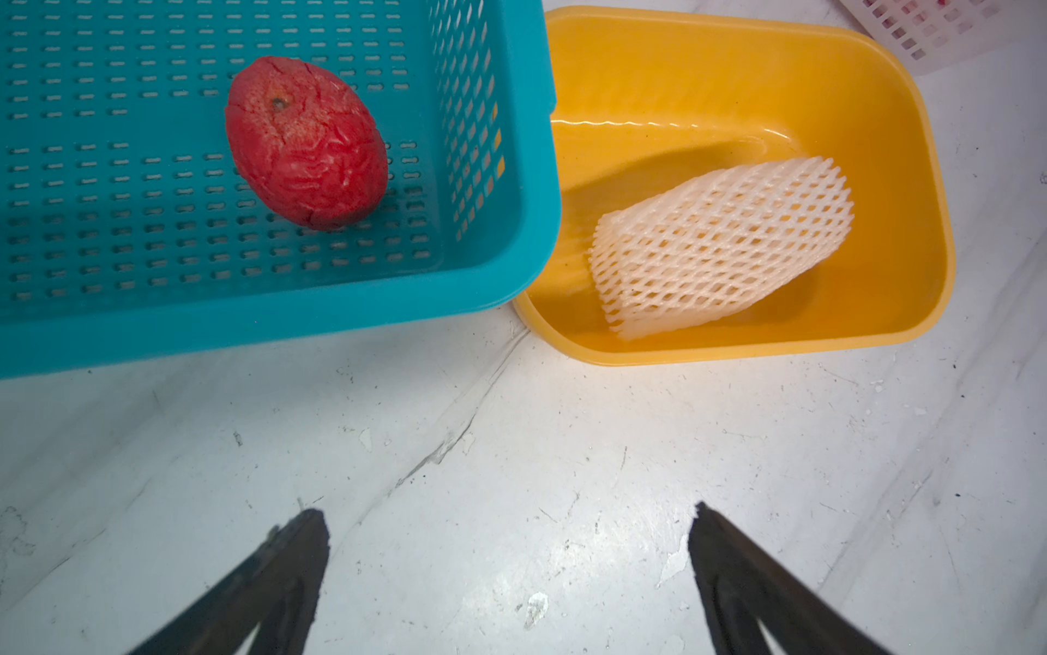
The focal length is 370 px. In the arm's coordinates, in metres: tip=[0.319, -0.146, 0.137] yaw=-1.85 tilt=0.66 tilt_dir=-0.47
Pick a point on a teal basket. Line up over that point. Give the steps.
Teal basket: at (150, 262)
Spot straight below the gripper: (485, 456)
Offset right in the image: about -0.180 m
Offset up in the image: about 0.098 m
Image right, in the arm's axes = (cos(yaw), sin(yaw)) = (cos(-1.85), sin(-1.85)) = (-0.276, -0.961)
Image up, in the arm's axes = (-sin(yaw), cos(yaw)) = (0.961, -0.276)
Move = offset right * image right + offset up * image up = -0.180 * (-0.276, -0.961) + 0.098 * (0.961, -0.276) = (0.144, 0.146) m
Target = tip + move = (0.319, -0.146) + (0.144, 0.146) = (0.463, 0.000) m
Length of the move = sqrt(0.144^2 + 0.146^2) = 0.205 m
Already lined up (within 0.02 m)? 0.205 >= 0.02, so no
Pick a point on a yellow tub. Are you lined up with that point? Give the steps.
Yellow tub: at (689, 96)
Spot straight below the gripper: (485, 456)
Offset right in the image: about 0.124 m
Offset up in the image: about 0.204 m
Image right, in the arm's axes = (cos(yaw), sin(yaw)) = (cos(-1.85), sin(-1.85)) = (-0.276, -0.961)
Image up, in the arm's axes = (-sin(yaw), cos(yaw)) = (0.961, -0.276)
Move = offset right * image right + offset up * image up = 0.124 * (-0.276, -0.961) + 0.204 * (0.961, -0.276) = (0.162, -0.175) m
Target = tip + move = (0.319, -0.146) + (0.162, -0.175) = (0.481, -0.321) m
Length of the move = sqrt(0.162^2 + (-0.175)^2) = 0.238 m
Lined up (within 0.02 m)? 0.238 >= 0.02, so no
